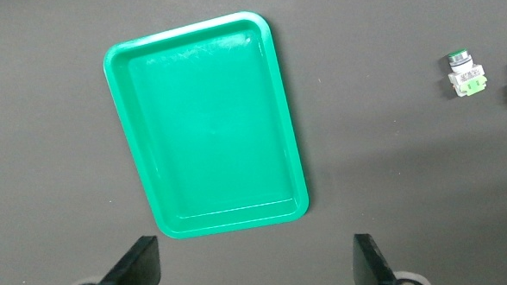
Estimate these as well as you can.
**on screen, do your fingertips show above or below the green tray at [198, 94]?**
In the photo, the fingertips are below the green tray at [198, 94].

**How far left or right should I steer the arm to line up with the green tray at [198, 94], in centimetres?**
11.8 centimetres left to line up with the green tray at [198, 94].

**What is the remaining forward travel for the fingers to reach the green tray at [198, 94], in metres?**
0.379 metres in the pointing direction.

